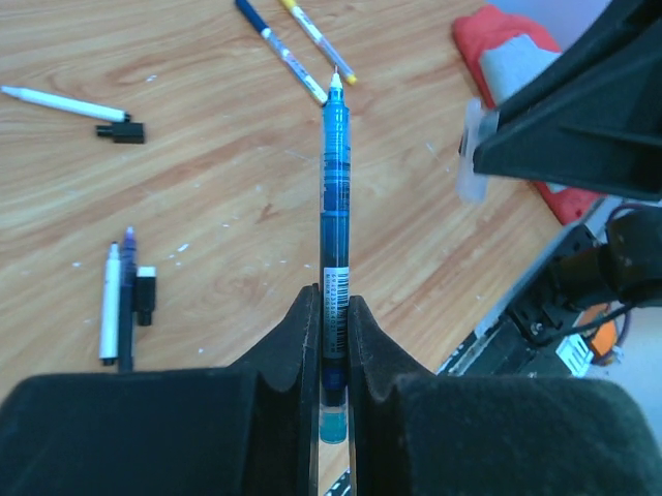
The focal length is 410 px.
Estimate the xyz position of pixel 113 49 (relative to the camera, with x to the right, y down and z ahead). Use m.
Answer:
(-0.186, -0.168, 0.331)

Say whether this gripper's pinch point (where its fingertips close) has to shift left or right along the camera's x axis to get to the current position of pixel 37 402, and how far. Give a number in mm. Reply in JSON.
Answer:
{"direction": "left", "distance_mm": 24}

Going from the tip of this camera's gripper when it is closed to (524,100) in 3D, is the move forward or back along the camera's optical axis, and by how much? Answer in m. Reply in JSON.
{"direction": "forward", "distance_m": 0.022}

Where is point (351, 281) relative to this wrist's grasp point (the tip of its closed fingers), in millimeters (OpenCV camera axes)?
(13, 8, 210)

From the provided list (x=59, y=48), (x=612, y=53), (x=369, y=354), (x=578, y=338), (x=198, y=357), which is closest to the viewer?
(x=369, y=354)

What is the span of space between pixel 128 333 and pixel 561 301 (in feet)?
1.40

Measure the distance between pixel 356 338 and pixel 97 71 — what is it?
339 mm

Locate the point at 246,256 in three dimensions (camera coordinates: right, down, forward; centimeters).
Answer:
(-7.3, 0.4, 32.5)

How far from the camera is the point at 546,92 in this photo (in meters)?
0.17

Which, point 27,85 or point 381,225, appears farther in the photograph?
point 381,225

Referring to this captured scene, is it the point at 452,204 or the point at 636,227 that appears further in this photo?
the point at 452,204

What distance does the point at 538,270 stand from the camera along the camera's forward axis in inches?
18.27

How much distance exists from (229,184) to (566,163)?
0.25 m

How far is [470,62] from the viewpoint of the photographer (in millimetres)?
525

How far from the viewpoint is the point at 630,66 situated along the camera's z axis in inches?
5.80

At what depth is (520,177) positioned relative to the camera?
0.17 metres

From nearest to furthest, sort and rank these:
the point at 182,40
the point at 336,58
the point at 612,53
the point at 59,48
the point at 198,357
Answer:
the point at 612,53, the point at 198,357, the point at 59,48, the point at 182,40, the point at 336,58

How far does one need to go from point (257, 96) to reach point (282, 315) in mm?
206

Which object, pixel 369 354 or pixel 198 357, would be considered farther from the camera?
pixel 198 357

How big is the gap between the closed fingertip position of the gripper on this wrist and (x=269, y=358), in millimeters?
65

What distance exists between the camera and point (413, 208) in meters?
0.42

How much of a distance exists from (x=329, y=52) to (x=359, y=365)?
16.33 inches

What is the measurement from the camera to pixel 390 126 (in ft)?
1.44

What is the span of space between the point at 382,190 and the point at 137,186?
22.2cm

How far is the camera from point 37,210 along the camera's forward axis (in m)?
0.27

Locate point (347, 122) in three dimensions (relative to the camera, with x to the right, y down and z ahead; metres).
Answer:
(0.003, -0.041, 0.126)

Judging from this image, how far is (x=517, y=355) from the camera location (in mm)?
413
